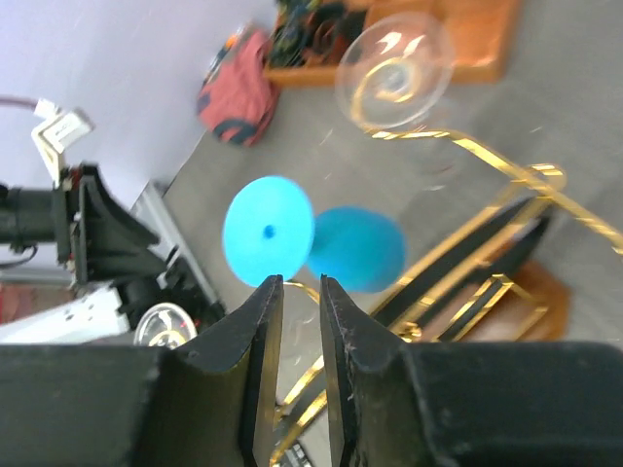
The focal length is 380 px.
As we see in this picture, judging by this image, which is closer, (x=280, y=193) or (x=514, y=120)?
(x=280, y=193)

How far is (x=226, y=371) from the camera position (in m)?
0.05

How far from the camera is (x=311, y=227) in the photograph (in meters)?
0.24

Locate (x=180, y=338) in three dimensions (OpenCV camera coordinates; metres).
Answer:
(-0.098, 0.078, 0.297)

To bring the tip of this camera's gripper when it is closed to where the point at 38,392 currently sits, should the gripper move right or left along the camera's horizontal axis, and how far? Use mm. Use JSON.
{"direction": "left", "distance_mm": 20}

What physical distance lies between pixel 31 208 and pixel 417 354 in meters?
0.43

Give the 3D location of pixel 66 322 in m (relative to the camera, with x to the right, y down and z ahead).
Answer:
(-0.329, 0.116, 0.520)

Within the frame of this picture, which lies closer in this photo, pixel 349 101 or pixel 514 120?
pixel 349 101

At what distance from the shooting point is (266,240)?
0.843 feet

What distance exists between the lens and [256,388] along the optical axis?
0.08m

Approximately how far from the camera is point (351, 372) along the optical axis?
0.06 metres

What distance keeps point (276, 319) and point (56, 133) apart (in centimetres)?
33.9

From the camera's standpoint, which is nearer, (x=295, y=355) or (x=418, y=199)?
(x=418, y=199)

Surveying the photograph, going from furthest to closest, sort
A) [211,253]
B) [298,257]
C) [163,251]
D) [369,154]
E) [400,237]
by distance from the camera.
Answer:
[163,251] > [211,253] > [369,154] > [400,237] > [298,257]

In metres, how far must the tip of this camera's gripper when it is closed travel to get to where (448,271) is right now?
0.08

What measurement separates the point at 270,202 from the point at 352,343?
0.18 m

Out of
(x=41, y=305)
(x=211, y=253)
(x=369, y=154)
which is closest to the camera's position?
(x=369, y=154)

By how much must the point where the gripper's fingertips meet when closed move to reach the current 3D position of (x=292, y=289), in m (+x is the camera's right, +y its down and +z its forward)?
(-0.019, 0.060, 0.428)

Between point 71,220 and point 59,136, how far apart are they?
3.13 inches

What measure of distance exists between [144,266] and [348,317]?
0.34 meters

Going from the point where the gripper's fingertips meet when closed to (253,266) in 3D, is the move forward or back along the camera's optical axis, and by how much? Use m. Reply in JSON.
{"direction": "forward", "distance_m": 0.110}

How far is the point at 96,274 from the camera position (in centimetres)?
37.1

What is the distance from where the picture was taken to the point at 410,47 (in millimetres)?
218

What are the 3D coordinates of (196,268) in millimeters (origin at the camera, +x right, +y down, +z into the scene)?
(-204, 56, 707)

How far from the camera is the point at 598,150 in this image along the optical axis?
38.0 cm

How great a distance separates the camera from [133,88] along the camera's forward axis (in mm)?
677

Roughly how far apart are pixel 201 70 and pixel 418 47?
609 mm
